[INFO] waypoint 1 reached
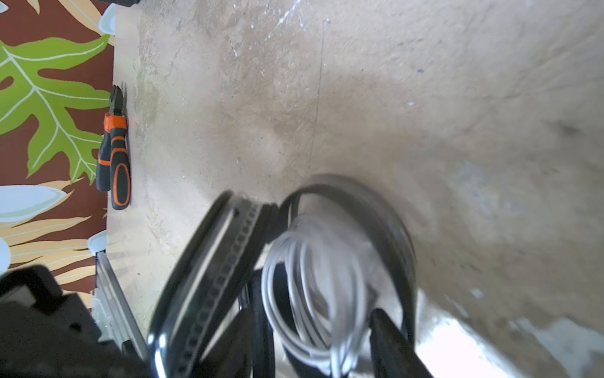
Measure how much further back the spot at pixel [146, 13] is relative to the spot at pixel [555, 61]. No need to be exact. 0.21 m
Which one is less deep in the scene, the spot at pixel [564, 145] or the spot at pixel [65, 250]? The spot at pixel [564, 145]
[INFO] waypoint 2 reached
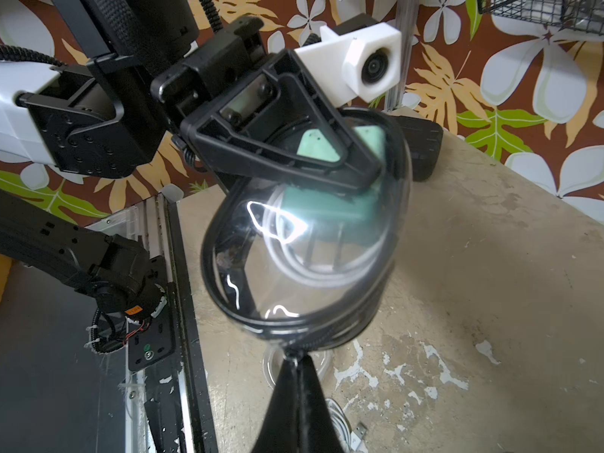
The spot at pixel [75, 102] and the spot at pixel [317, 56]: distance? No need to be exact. 0.17 m
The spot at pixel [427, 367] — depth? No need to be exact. 0.36 m
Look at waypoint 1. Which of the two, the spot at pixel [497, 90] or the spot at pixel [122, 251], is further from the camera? The spot at pixel [122, 251]
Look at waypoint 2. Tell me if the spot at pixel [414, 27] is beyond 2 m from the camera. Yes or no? No
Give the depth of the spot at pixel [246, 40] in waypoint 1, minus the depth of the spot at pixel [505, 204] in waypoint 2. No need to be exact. -0.33 m
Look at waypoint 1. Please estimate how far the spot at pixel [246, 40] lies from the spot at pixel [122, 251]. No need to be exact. 0.39 m
